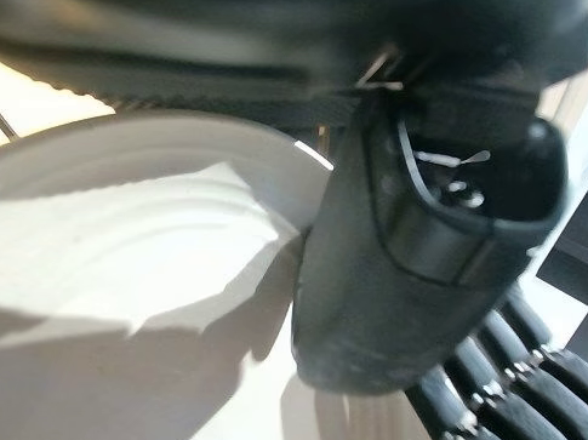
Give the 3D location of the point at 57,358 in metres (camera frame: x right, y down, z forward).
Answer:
(-0.071, 0.041, 0.109)

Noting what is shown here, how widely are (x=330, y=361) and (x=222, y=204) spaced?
5.5 centimetres

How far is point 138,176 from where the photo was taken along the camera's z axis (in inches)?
3.94

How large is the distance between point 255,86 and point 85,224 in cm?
6.7

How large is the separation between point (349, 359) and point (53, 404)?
3.57 inches

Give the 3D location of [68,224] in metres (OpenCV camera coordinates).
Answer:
(-0.063, 0.001, 0.102)

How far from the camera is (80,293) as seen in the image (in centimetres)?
11.0

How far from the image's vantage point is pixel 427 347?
0.067m

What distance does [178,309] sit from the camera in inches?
4.69

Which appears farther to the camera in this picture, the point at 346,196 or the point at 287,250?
the point at 287,250

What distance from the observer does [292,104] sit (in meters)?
0.079

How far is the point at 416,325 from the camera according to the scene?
0.206ft

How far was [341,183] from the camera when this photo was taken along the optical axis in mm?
67

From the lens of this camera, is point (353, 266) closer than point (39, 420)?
Yes

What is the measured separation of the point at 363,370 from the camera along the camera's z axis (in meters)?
0.083

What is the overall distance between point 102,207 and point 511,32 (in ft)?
0.329

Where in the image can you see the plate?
(64,289)
